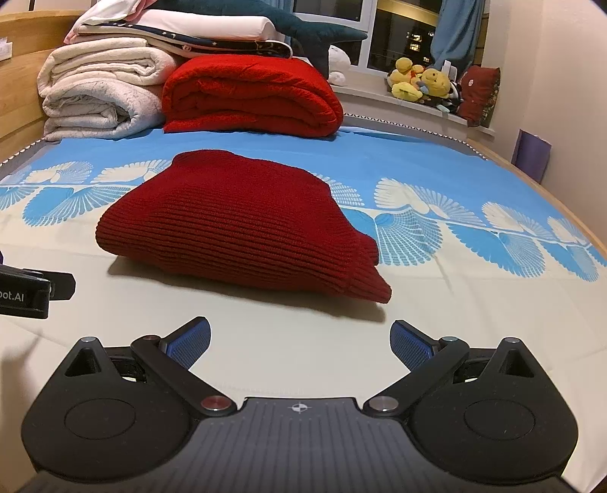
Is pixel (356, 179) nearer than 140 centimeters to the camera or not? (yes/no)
Yes
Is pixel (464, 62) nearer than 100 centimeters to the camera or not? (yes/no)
No
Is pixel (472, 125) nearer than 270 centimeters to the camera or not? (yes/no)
Yes
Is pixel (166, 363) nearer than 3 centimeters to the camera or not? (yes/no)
No
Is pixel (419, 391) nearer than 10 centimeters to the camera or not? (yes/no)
Yes
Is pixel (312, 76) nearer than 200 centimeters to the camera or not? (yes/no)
Yes
